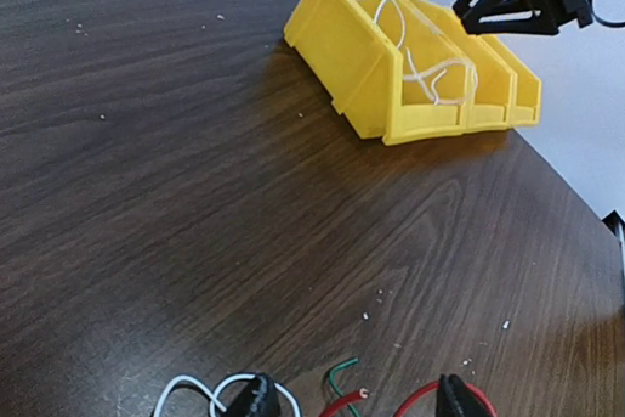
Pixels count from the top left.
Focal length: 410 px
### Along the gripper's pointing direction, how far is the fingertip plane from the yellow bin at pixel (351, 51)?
0.268 metres

